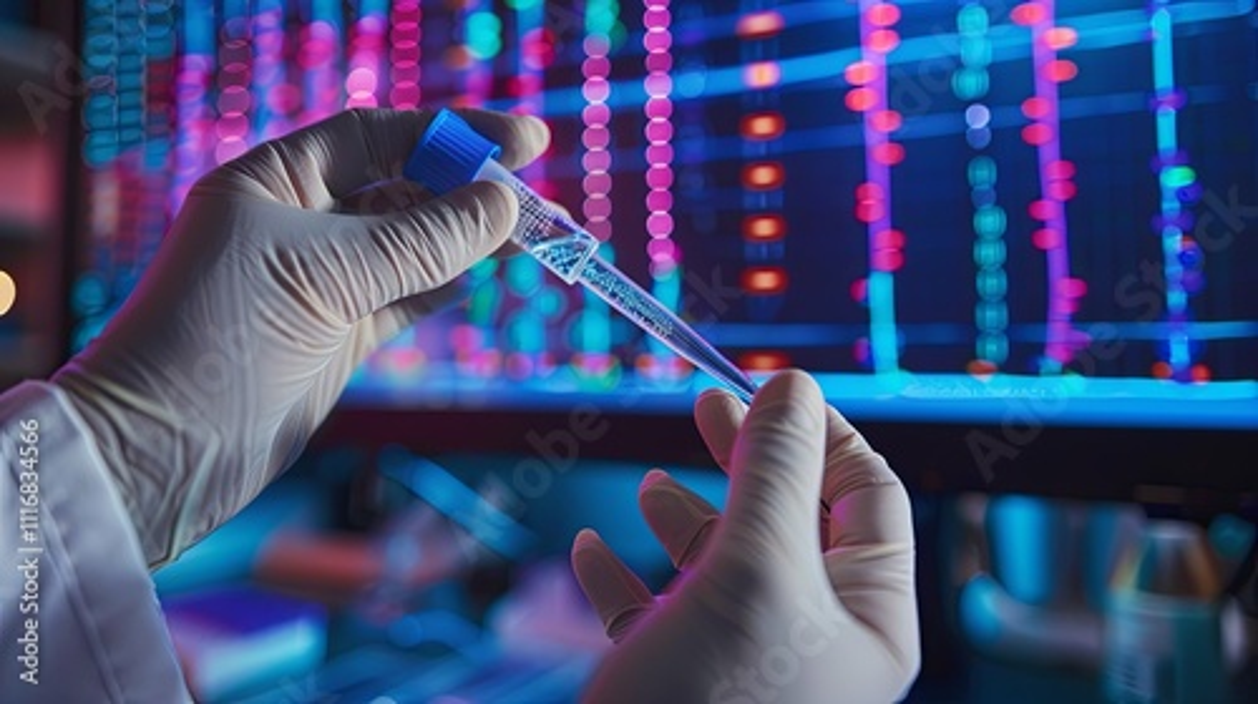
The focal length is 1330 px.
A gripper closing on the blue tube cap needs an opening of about 2.0 centimetres.
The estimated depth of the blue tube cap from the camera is 37.7 centimetres.
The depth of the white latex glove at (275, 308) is 37.8 centimetres.
